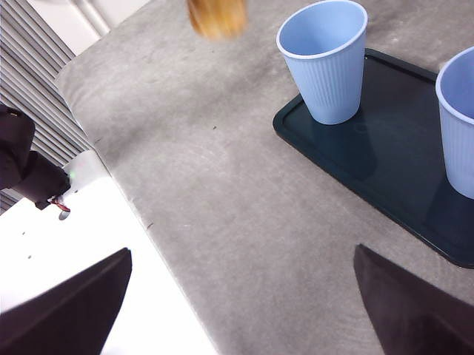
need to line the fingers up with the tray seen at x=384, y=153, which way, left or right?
right

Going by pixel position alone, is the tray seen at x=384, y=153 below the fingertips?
no

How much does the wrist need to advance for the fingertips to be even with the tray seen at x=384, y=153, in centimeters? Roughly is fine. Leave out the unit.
22

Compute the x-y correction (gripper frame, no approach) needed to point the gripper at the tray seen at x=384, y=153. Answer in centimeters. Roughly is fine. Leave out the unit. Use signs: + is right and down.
(14, 3)

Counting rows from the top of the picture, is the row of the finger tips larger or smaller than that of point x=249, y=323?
smaller

